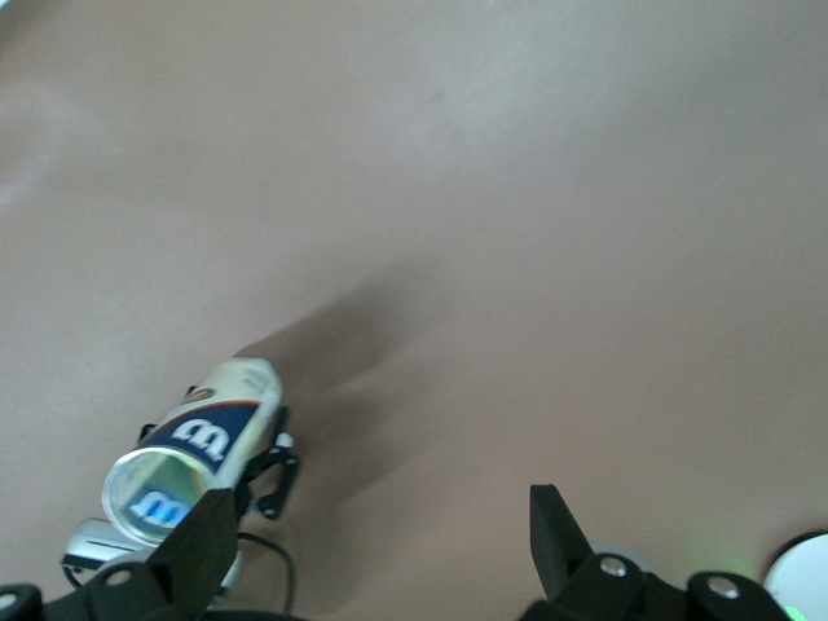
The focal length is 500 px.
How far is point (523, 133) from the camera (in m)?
0.483
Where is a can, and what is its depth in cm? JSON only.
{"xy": [199, 449], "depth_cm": 34.1}
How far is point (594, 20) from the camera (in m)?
0.461
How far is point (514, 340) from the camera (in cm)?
53.1
